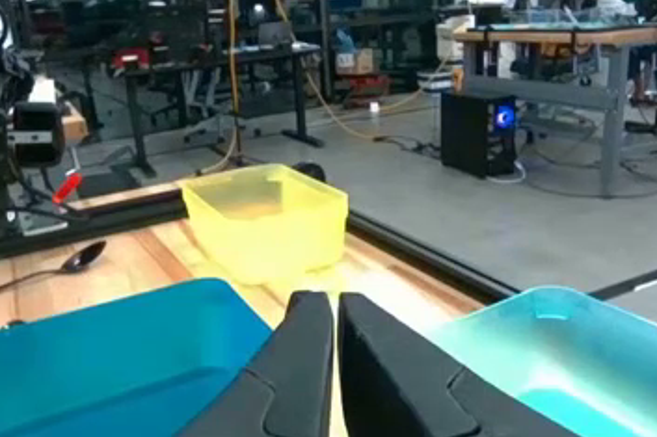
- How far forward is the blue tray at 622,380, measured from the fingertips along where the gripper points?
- 20.0 cm
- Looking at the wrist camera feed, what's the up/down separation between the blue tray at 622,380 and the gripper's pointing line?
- down by 15.2 cm
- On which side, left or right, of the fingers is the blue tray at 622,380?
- right
